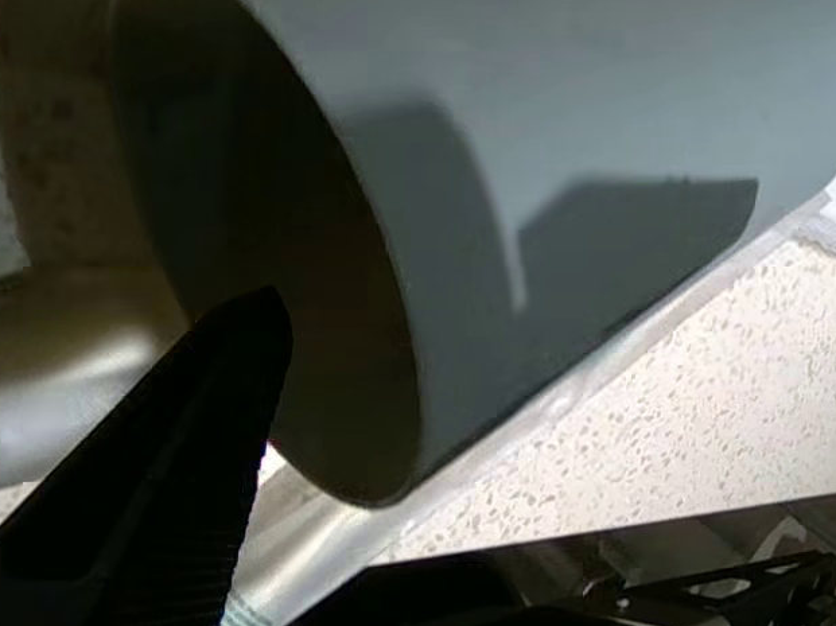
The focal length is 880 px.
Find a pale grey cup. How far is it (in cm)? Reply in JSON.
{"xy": [470, 123], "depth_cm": 9.5}
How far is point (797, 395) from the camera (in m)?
0.391
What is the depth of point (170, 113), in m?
0.131
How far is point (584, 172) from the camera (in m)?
0.106
